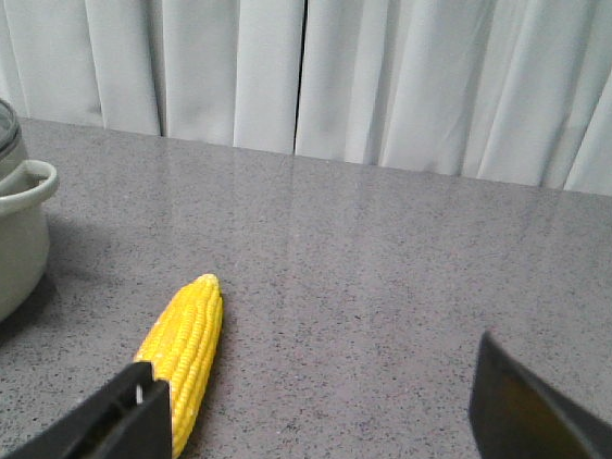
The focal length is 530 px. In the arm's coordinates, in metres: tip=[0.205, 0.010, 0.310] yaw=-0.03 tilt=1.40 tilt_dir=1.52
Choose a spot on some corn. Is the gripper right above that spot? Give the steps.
Corn: at (178, 347)
Going straight down, the gripper lands: below the image
Error right in the image: about -0.080 m
Error up in the image: about 0.188 m
Image right, in the arm's axes = (cos(yaw), sin(yaw)) = (cos(-0.03), sin(-0.03)) = (1.000, -0.030)
Image up, in the arm's axes = (-sin(yaw), cos(yaw)) = (0.030, 1.000)
Move = error right * image right + error up * image up = -0.080 * (1.000, -0.030) + 0.188 * (0.030, 1.000) = (-0.074, 0.190) m
New position = tip + move = (0.205, 0.010) + (-0.074, 0.190) = (0.131, 0.200) m
Length of the move = sqrt((-0.074)^2 + 0.190^2) = 0.204 m
Lined up (within 0.02 m)? 0.204 >= 0.02, so no
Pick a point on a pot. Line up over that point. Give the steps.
Pot: at (8, 185)
Going straight down, the gripper lands: below the image
Error right in the image: about -0.207 m
Error up in the image: about 0.260 m
Image right, in the arm's axes = (cos(yaw), sin(yaw)) = (cos(-0.03), sin(-0.03)) = (1.000, -0.030)
Image up, in the arm's axes = (-sin(yaw), cos(yaw)) = (0.030, 1.000)
Move = error right * image right + error up * image up = -0.207 * (1.000, -0.030) + 0.260 * (0.030, 1.000) = (-0.199, 0.266) m
New position = tip + move = (0.205, 0.010) + (-0.199, 0.266) = (0.006, 0.276) m
Length of the move = sqrt((-0.199)^2 + 0.266^2) = 0.332 m
Lined up before the move (within 0.02 m)? 0.332 >= 0.02, so no
